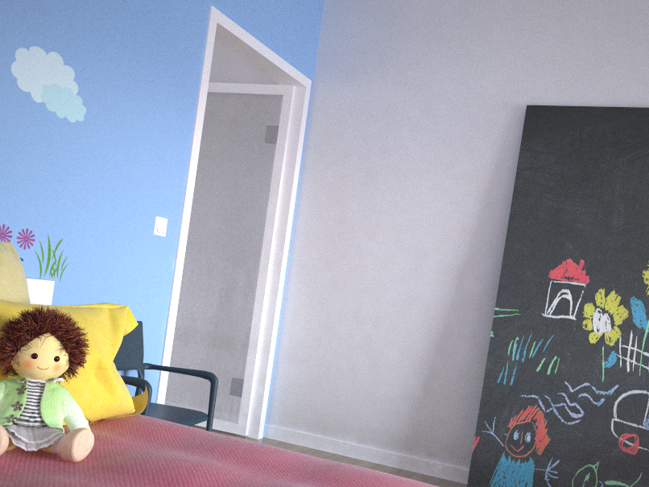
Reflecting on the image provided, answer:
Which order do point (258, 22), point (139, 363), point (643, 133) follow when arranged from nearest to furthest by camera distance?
1. point (139, 363)
2. point (643, 133)
3. point (258, 22)

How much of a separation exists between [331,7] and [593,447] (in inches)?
113

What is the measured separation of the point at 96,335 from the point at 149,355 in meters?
1.30

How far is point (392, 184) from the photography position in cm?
404

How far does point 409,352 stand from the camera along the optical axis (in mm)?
3873

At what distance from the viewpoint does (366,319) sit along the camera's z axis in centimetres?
401

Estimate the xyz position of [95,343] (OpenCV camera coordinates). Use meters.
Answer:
(-0.60, 0.26, 1.88)

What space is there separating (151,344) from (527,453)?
72.6 inches

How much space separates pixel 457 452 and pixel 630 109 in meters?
1.96

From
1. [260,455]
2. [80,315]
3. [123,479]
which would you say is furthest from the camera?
[80,315]

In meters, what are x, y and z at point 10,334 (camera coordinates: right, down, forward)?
(-0.68, 0.20, 1.58)

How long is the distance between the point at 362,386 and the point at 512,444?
3.05 ft

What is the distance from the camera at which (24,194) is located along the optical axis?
2.53 meters

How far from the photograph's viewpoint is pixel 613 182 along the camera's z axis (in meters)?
3.47

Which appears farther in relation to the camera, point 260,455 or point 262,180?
point 262,180

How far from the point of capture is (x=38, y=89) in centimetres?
255

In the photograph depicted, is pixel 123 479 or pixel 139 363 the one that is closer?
pixel 123 479

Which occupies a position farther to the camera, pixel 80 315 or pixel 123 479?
pixel 80 315

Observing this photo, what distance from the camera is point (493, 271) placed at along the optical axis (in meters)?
3.73

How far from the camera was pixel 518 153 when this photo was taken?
376 cm

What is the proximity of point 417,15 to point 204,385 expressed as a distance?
247cm

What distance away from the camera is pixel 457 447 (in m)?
3.69

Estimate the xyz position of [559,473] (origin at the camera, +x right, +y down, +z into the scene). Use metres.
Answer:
(1.11, 1.09, 3.26)
